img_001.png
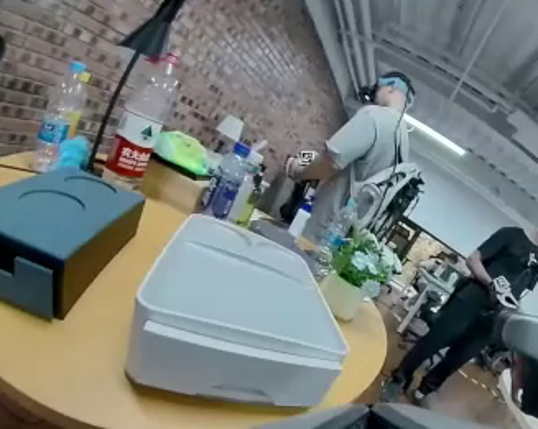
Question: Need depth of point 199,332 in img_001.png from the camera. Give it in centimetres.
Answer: 18 centimeters.

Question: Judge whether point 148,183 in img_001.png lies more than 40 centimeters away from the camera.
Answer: Yes.

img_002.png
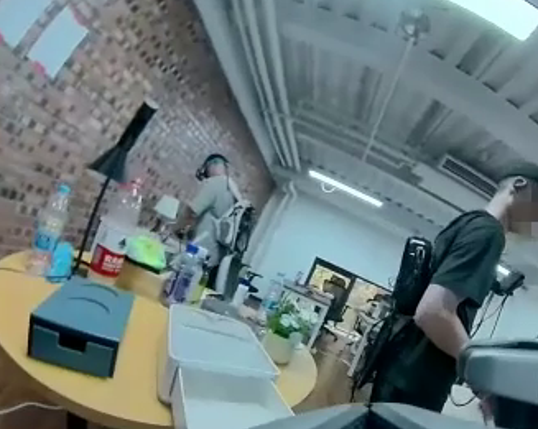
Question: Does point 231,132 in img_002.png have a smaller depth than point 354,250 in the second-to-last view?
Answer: No.

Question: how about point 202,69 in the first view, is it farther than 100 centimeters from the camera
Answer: Yes.

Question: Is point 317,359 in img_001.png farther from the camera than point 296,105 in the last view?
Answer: No.

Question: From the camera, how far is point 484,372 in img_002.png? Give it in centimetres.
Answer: 8 centimeters.

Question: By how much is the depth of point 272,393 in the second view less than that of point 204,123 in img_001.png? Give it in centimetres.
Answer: 182 centimeters.

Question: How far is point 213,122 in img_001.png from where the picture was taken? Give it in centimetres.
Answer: 226 centimeters.

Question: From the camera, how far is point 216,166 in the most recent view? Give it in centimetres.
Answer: 216 centimeters.

